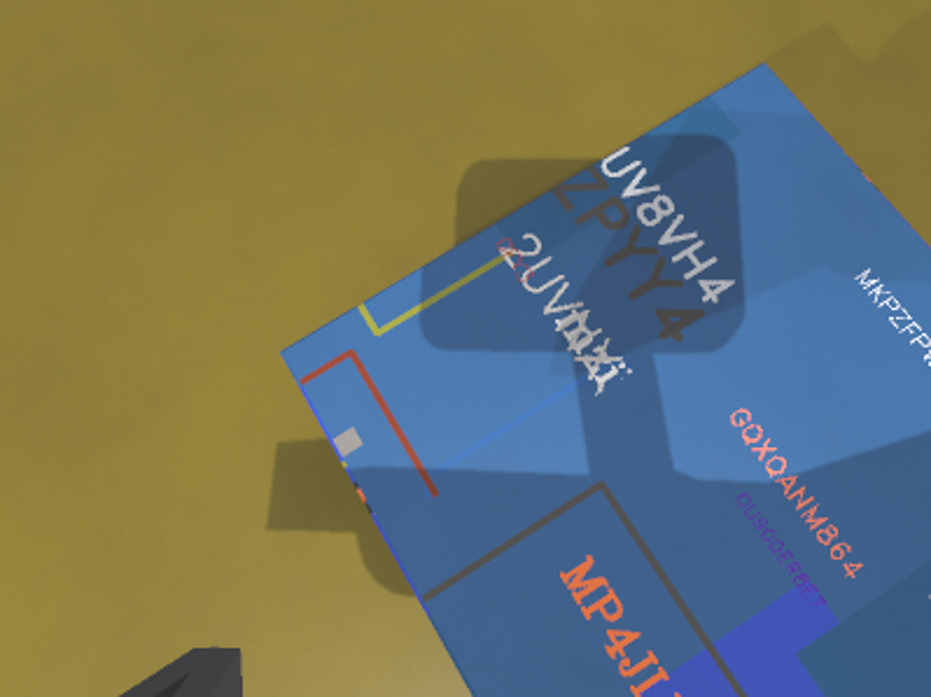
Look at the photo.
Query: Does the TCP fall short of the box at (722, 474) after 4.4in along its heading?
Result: No.
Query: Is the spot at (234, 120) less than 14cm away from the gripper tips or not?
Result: No.
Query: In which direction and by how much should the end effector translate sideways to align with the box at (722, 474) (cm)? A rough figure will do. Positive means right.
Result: +3
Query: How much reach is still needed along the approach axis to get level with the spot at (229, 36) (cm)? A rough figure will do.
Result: 18
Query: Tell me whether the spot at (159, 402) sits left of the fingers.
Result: Yes.
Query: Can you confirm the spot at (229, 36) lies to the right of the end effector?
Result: No.
